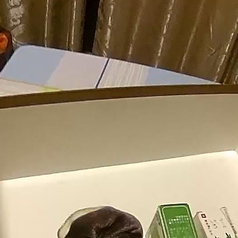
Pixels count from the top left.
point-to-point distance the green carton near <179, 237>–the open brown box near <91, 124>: 5.5 inches
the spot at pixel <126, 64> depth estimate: 22.6 inches
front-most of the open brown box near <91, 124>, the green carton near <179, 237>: The green carton
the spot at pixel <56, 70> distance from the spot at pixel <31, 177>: 8.6 inches
